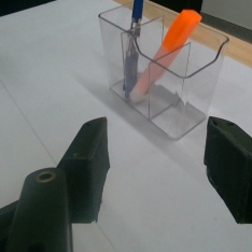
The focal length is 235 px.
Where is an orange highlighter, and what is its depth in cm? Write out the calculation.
Location: (172, 39)
Endpoints: (133, 101), (194, 10)
Apparent span = √((194 - 133)² + (101 - 10)²) = 110 px
Real span ≈ 11.5 cm
Depth = focal length × real span / apparent span = 235 × 11.5 / 110 = 24.6 cm
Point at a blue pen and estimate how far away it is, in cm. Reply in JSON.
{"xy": [138, 8], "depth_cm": 26.6}
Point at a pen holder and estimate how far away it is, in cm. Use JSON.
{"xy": [189, 96], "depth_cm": 21.8}
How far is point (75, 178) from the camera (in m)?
0.072
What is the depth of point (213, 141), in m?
0.092
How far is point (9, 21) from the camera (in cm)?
47.6
